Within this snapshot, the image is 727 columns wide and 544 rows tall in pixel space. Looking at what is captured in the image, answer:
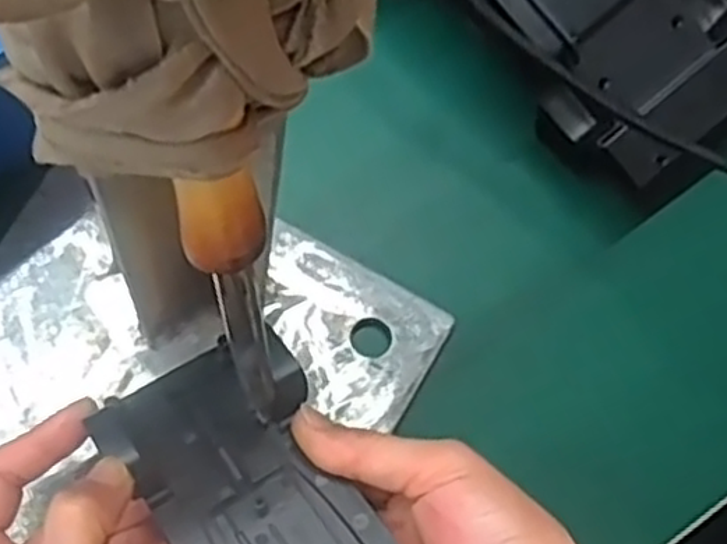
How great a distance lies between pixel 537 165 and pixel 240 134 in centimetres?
25.6

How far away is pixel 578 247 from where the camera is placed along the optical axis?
1.430ft

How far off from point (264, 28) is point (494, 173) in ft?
0.901

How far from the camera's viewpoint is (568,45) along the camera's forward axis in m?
0.400

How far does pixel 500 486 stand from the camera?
0.295m

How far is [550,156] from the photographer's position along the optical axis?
43.7 cm

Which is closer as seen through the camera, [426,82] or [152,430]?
[152,430]

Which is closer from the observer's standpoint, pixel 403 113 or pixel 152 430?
pixel 152 430

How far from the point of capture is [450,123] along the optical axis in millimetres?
440

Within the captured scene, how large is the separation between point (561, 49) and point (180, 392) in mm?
213

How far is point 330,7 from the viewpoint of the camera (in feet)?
0.594

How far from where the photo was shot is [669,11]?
0.417 metres

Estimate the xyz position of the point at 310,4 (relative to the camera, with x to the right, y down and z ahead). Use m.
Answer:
(-0.012, -0.051, 0.180)

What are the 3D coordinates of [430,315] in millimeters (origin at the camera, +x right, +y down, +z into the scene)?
(27, 21, 404)

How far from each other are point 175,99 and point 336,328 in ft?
0.747

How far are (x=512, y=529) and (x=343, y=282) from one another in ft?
0.501

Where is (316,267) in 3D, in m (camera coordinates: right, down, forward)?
(-0.024, -0.001, 0.402)

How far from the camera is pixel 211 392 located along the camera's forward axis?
33.2 centimetres

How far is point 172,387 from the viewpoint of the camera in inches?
13.06
